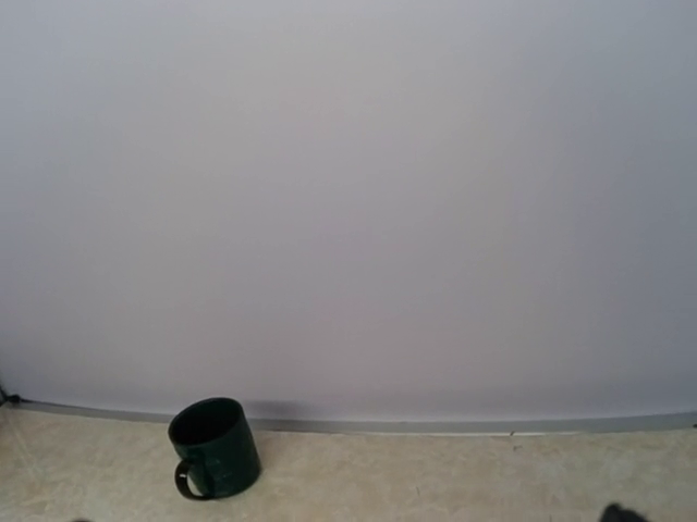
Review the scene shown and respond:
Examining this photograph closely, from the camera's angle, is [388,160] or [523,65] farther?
[388,160]

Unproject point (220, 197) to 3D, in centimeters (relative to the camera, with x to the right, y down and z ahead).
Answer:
(-13.9, -7.3, 62.2)

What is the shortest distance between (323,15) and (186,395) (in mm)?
545

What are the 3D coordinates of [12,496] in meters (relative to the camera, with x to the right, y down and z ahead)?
(-0.447, 0.318, 0.651)

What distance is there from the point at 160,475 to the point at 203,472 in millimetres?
116

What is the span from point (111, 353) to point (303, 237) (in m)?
0.383

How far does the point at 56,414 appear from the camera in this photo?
83.5cm

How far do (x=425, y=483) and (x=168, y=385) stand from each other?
0.408 meters

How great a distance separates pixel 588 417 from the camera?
1.972 feet

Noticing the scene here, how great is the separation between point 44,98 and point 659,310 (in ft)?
2.494

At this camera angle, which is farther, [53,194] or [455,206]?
[53,194]

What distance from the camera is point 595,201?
0.508 meters

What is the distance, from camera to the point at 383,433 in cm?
65.3

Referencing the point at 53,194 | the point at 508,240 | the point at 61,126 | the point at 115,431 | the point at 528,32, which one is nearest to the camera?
the point at 528,32

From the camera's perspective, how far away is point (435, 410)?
66.0cm

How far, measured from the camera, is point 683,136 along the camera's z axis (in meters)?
0.459

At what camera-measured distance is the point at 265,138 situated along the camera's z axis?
1.895ft

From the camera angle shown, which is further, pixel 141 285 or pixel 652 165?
pixel 141 285

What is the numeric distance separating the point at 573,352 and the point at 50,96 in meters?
0.693

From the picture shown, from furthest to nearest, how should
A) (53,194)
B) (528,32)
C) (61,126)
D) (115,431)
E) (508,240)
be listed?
(115,431) → (53,194) → (61,126) → (508,240) → (528,32)

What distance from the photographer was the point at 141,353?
2.510 feet

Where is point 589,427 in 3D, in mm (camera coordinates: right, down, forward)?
(277, 187, 579)

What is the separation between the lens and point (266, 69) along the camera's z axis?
1.791ft
